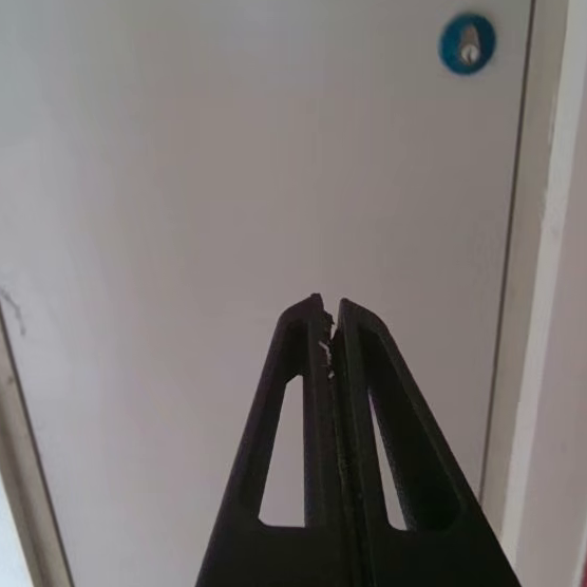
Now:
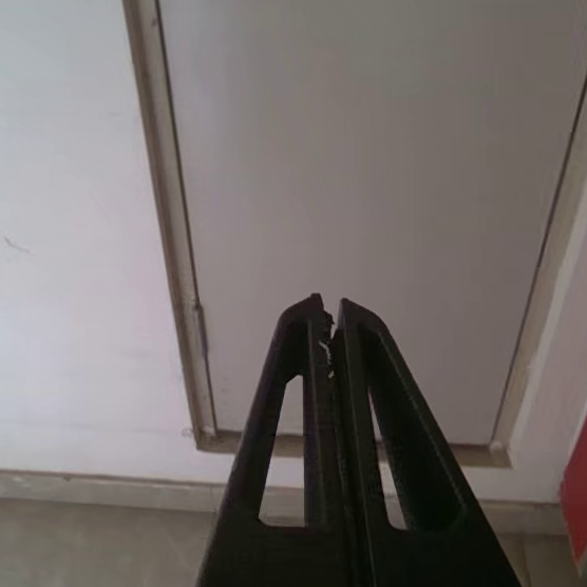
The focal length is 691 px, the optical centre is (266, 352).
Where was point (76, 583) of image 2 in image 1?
out of view
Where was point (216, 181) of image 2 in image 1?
[100, 529]
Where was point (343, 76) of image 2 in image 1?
[234, 413]
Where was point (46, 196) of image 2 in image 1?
out of view
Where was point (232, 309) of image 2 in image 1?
out of view
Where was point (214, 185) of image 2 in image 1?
[98, 534]
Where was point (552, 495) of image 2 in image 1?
out of view
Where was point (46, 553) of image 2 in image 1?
out of view
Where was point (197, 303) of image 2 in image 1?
out of view
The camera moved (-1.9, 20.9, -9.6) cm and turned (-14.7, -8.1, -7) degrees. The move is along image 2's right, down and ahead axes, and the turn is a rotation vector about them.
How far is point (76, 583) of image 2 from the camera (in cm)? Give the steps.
Match in image 1: out of view, so can't triangulate
Depth ≈ 126.8 cm
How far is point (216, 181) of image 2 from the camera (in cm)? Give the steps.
Match in image 1: (100, 529)
Lens distortion: small
Corrected for the turn = (100, 529) rotated by (14.7, 8.1, 7) degrees = (195, 332)
Disparity in y = 332 − 181 = 151 px
Pixels from centre = 332 − 352 = -20 px
Depth = (focal length × move down − pixels from centre × move ahead) / disparity = (691 × 20.9 − (-20) × (-9.6)) / 151 = (14441.9 − 192) / 151 = 14249.9 / 151 = 94.4 cm
